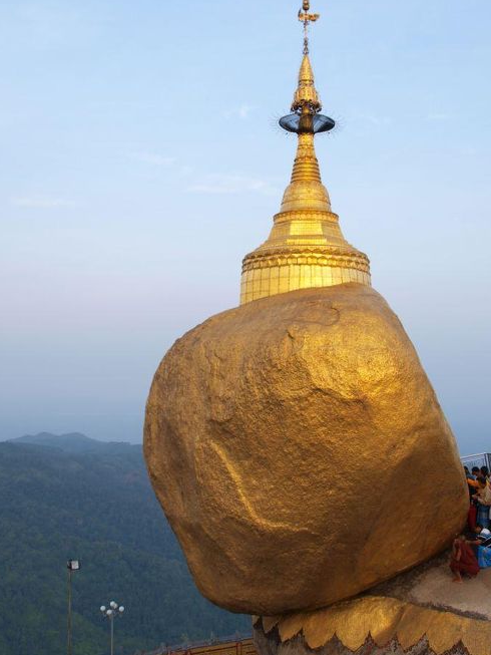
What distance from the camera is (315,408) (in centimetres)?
632

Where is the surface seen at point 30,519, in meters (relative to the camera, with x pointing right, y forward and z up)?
(-25.99, 78.74, -23.17)

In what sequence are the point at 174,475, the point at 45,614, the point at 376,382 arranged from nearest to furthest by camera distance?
the point at 376,382, the point at 174,475, the point at 45,614

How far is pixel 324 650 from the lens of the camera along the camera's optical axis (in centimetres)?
702

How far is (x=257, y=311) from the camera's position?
741 cm

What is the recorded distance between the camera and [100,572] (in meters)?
67.0

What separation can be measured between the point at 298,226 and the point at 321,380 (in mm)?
9886

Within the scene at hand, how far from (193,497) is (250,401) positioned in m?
1.38

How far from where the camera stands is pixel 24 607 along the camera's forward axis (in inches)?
2238

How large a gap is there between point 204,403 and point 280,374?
960 millimetres

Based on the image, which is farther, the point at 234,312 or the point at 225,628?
the point at 225,628

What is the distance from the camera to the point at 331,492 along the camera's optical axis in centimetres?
646

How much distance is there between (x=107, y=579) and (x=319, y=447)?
6576cm

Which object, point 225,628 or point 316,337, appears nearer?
point 316,337

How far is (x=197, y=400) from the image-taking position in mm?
6973

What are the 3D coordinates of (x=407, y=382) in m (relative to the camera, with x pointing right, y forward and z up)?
(1.60, 6.48, -0.55)

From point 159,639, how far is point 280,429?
5758 cm

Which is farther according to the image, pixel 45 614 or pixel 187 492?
pixel 45 614

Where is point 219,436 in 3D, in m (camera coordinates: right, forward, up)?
(-0.26, 6.69, -1.12)

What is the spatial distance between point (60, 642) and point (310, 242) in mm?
49968

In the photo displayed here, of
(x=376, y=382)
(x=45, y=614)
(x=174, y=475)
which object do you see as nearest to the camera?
(x=376, y=382)

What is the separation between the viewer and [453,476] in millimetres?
7065

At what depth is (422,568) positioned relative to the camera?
7.39 m
